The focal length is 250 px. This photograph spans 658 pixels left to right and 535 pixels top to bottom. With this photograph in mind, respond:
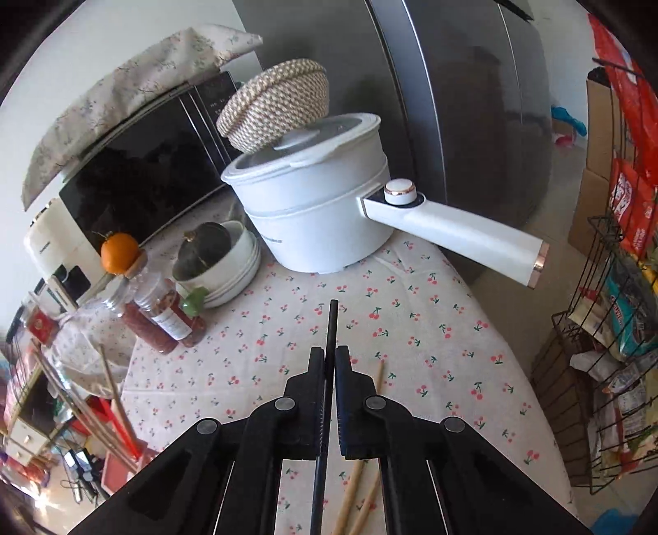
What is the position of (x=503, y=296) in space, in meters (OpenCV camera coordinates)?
(0.458, 0.018, 0.561)

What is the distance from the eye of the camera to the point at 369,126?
9.79 inches

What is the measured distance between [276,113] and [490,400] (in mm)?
379

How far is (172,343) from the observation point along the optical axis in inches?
14.08

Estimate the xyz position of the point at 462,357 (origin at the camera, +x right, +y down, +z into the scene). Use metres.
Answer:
(0.132, 0.068, 0.226)

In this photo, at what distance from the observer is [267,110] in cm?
23.6

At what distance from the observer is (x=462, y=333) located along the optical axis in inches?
9.53

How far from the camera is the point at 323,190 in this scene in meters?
0.264

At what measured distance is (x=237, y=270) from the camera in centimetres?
36.6

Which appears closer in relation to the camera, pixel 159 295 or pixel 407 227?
pixel 407 227

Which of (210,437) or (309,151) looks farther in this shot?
(309,151)

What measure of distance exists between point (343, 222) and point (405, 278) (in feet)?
0.352

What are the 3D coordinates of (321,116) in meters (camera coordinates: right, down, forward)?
(-0.013, -0.228, 0.278)

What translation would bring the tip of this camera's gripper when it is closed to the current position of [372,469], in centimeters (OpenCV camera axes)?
(3.5, 12.1, 5.0)

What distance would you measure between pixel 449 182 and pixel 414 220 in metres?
0.213

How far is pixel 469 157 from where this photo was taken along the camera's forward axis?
0.366 m

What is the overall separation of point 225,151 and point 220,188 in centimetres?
8.3

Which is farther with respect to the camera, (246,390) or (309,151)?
(246,390)

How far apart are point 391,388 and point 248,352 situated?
0.619 feet

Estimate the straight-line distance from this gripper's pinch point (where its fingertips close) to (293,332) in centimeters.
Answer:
19.4

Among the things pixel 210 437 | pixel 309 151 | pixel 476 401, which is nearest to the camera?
pixel 210 437

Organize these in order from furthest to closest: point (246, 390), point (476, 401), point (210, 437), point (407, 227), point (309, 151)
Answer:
point (246, 390) → point (407, 227) → point (309, 151) → point (476, 401) → point (210, 437)

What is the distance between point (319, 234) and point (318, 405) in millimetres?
248

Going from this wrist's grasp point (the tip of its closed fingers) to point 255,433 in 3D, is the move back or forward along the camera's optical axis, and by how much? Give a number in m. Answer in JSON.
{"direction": "back", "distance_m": 0.062}

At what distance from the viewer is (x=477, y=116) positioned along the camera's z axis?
0.327m

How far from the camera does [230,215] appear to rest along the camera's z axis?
54.5 centimetres

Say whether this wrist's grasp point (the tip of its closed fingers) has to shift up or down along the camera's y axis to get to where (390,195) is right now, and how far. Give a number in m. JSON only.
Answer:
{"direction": "up", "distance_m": 0.133}
